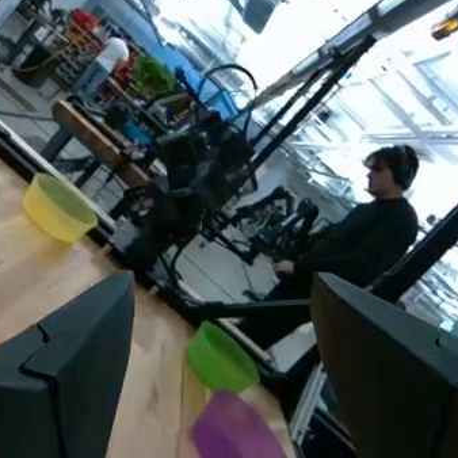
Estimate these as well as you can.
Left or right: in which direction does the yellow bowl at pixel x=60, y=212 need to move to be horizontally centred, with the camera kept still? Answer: right
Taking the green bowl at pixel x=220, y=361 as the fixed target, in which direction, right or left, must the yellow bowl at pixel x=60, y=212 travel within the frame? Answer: right
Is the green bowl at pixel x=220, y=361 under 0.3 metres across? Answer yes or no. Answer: yes
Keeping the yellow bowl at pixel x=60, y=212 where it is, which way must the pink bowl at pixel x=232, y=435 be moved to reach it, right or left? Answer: left
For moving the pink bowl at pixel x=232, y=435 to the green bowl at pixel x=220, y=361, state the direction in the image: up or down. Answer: up
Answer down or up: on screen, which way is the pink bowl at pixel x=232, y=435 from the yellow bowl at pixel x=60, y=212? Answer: down
